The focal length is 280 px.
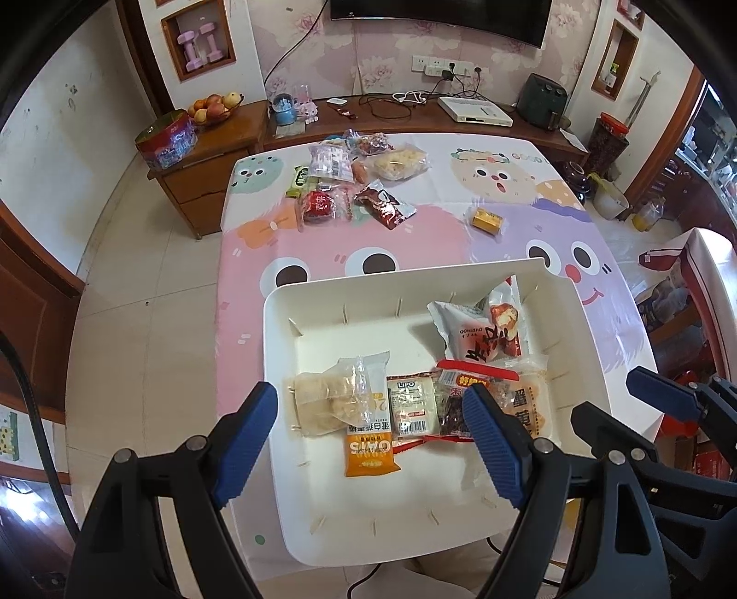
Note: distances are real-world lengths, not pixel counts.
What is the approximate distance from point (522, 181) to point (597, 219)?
5.060 ft

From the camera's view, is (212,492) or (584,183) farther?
(584,183)

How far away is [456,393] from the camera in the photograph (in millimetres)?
252

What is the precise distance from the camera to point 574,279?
0.346 meters

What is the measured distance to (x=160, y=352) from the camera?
3.190 ft

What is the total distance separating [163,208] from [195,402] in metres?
1.242

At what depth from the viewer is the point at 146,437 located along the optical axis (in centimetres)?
82.1

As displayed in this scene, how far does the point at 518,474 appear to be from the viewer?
62 millimetres

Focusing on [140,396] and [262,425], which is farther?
[140,396]

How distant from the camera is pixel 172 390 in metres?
0.909

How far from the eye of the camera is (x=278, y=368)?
24.3 cm

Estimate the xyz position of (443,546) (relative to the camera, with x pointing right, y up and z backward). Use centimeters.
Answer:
(5.7, -17.5, -15.2)

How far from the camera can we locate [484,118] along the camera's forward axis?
1009mm

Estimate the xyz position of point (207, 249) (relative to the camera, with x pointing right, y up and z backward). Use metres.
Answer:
(-0.762, 0.301, -1.180)

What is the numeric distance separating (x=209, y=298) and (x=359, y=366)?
1.069 meters

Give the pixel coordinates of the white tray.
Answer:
(578, 295)

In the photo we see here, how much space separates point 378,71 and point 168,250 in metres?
1.406

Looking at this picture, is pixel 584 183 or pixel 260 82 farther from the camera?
pixel 584 183
